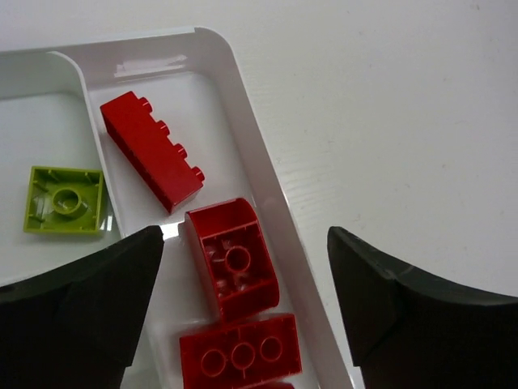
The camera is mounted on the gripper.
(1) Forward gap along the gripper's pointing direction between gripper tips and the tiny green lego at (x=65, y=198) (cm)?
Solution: 1.7 centimetres
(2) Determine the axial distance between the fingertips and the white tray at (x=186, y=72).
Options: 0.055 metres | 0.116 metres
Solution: 0.116 metres
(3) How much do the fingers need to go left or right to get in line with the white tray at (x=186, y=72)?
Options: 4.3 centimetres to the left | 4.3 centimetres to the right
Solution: 4.3 centimetres to the left
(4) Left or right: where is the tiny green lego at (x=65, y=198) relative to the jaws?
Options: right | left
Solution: left
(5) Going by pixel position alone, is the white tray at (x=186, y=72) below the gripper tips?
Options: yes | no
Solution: no
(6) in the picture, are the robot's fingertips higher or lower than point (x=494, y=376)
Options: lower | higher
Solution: higher
